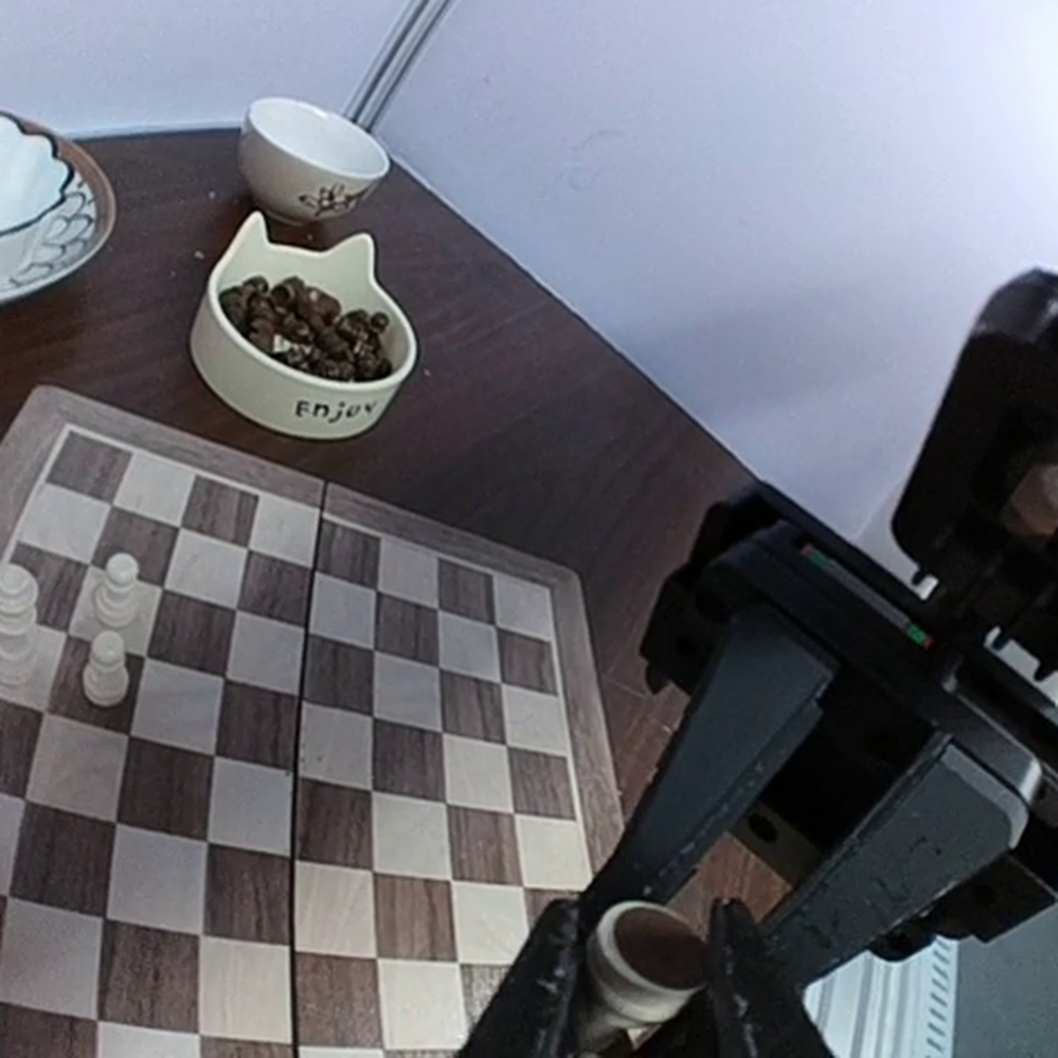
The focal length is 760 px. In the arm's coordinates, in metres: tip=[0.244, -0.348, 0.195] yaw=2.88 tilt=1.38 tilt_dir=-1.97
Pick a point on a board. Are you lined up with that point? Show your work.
Board: at (239, 723)
Where the gripper would land if it went straight down: (647, 932)
Offset right in the image ≈ -0.061 m
Offset up in the image ≈ 0.101 m
Image right, in the arm's axes = (cos(yaw), sin(yaw)) = (cos(2.88), sin(2.88)) = (-0.966, 0.259)
Image up, in the arm's axes = (-sin(yaw), cos(yaw)) = (-0.259, -0.966)
Move = offset right × image right + offset up × image up = -0.061 × (-0.966, 0.259) + 0.101 × (-0.259, -0.966) = (0.033, -0.113) m
Goal = tip + move = (0.244, -0.348) + (0.033, -0.113) = (0.277, -0.461) m
Distance to move = √(0.033² + (-0.113)²) = 0.118 m
Lined up (within 0.02 m)? 0.118 ≥ 0.02, so no
